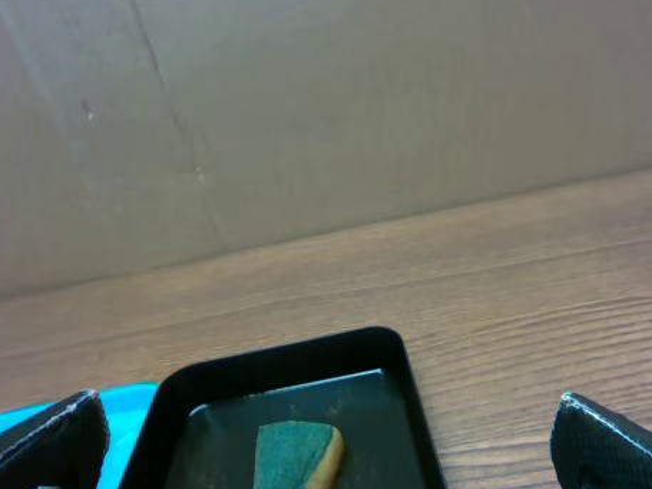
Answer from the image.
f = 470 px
i need the depth for the spot at pixel (336, 327)
[mm] Digits only. 438
Of the two, the sponge at (290, 461) and the spot at pixel (290, 273), which is closest to the camera? sponge at (290, 461)
Range to the spot at pixel (30, 86)? [mm] Digits only. 540
Which is further off, the spot at pixel (321, 214) or the spot at pixel (525, 73)? spot at pixel (321, 214)
Estimate the distance that separates the spot at pixel (336, 327) and the sponge at (290, 461). [mm] Digits only. 172
Report the point-to-point distance between the spot at pixel (525, 73) and the spot at pixel (76, 73). [mm] Digits only. 519
Estimate how far from the lens the spot at pixel (363, 99) is. [mm] Digits only. 551
Say whether the spot at pixel (76, 73) is located less than 300 millimeters from the camera that shot this. Answer yes or no. No.
